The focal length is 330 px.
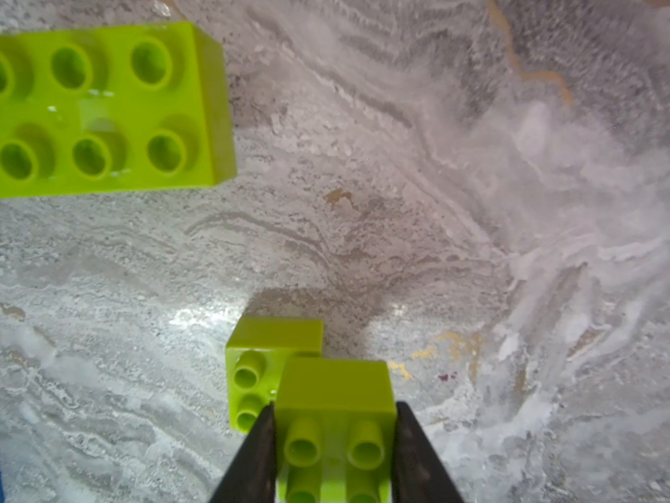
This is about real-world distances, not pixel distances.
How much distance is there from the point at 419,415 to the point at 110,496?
147 mm

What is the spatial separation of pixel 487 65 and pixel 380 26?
0.04m

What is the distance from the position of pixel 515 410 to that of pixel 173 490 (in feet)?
0.51

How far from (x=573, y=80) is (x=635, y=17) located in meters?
0.02

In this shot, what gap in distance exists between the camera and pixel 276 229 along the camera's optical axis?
117 millimetres

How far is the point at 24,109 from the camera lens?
0.07 m

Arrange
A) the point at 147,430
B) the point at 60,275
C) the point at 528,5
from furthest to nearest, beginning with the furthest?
1. the point at 147,430
2. the point at 60,275
3. the point at 528,5

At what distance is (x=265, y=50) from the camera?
0.10 meters

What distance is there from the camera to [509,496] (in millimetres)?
156

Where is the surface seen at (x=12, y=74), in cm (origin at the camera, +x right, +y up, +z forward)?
(-6.4, 3.3, 6.3)

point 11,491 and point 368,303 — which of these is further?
point 11,491

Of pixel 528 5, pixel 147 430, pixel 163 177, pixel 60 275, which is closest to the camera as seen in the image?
pixel 163 177

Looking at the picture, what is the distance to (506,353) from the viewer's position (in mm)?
133

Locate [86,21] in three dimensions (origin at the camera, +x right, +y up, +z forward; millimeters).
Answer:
(-77, 66, 97)

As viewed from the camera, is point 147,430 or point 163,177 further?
point 147,430

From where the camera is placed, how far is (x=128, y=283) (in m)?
0.12

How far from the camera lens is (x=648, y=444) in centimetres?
14.7

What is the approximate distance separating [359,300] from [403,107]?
0.214ft

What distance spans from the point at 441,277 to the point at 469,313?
0.02 m

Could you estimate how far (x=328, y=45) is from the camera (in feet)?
0.33

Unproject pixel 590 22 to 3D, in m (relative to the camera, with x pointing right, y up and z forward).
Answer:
(0.077, 0.065, 0.097)

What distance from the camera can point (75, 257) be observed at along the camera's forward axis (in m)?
0.12
